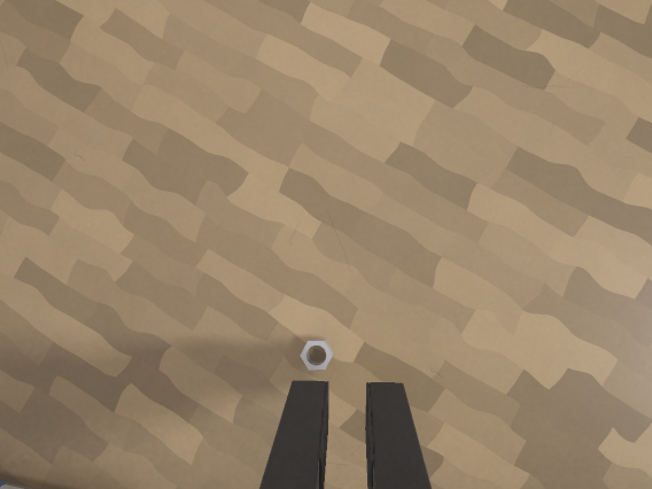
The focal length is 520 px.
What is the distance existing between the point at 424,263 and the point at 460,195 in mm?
27

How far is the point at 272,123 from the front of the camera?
7.29 inches

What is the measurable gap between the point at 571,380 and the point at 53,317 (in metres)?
0.18

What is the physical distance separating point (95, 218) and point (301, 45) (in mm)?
98

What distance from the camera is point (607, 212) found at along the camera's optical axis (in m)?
0.17

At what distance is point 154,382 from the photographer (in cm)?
18.5

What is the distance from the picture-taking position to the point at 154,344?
7.31 inches

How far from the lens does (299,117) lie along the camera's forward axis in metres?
0.18

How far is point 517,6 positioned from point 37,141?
0.595 ft

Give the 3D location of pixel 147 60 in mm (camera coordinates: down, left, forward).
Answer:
(-68, 66, 191)

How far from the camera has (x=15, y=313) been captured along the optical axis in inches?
7.55

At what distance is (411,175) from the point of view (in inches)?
7.05

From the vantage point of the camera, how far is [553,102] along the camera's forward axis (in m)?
0.17

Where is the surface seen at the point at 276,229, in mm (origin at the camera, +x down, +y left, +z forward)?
(-6, 18, 183)

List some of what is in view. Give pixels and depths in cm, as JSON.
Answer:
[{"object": "nut", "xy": [309, 361], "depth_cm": 17.6}]
